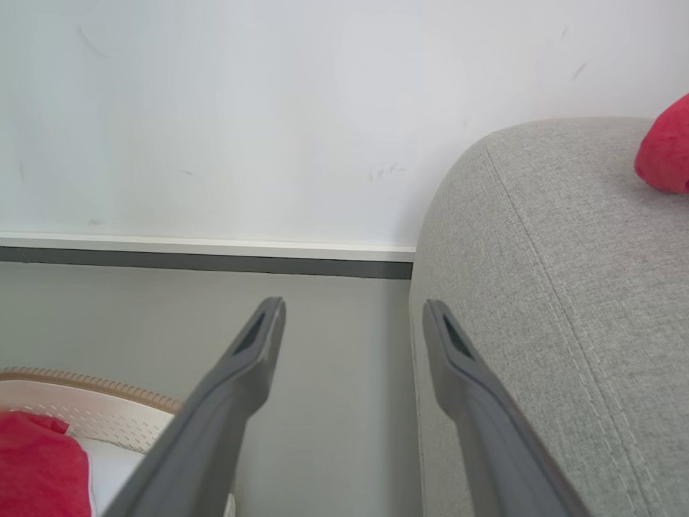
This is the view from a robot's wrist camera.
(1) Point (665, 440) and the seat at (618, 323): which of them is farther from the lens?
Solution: the seat at (618, 323)
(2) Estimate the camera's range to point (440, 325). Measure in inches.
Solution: roughly 3.6 in
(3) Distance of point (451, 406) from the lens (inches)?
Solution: roughly 3.1 in
